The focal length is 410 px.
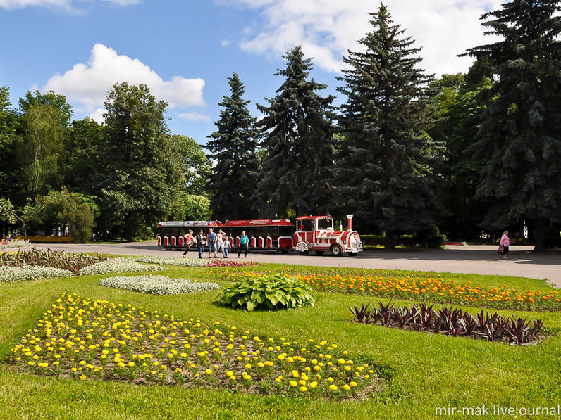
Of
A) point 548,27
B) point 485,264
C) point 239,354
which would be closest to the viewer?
point 239,354

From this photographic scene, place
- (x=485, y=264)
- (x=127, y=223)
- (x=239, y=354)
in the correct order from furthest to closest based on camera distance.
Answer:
1. (x=127, y=223)
2. (x=485, y=264)
3. (x=239, y=354)

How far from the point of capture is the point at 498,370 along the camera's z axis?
15.2 ft

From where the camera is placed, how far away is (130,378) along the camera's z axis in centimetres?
455

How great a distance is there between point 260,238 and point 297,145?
355 inches

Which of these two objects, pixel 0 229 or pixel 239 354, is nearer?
pixel 239 354

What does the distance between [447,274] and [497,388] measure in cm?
1072

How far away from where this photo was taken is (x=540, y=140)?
2646 cm

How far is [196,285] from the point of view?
1068 centimetres

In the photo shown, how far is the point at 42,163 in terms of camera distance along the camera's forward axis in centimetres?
5091

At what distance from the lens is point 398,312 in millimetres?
6770

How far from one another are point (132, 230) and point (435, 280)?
154 ft

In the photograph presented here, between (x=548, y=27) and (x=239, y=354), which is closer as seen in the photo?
(x=239, y=354)

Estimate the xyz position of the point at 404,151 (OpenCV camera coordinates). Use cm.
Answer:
(924, -435, 3067)

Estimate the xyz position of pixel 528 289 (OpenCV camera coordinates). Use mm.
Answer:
(6292, 2023, 10508)

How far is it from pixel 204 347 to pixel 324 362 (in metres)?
1.68

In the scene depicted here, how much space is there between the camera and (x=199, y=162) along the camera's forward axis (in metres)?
72.5

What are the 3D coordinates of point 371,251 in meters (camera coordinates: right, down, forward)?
(6.88, 3.16, 31.37)

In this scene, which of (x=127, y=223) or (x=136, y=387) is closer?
(x=136, y=387)

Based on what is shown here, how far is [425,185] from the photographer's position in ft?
102

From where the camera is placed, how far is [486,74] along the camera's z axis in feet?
103

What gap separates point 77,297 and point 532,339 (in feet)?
28.4

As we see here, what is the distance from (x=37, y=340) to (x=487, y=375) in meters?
5.84
